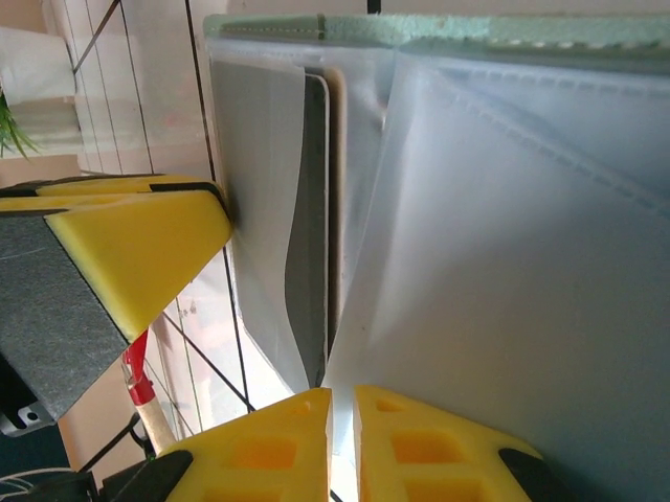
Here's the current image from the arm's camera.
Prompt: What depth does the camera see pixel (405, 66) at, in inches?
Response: 2.9 inches

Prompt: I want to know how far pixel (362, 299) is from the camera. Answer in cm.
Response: 9.4 centimeters

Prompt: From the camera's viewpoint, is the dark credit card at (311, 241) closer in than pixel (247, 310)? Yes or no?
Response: Yes

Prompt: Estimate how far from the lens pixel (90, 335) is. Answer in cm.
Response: 10.1 centimeters

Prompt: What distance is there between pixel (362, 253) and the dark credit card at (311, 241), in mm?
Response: 18 millimeters

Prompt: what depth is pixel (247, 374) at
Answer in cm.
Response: 18.8 centimeters

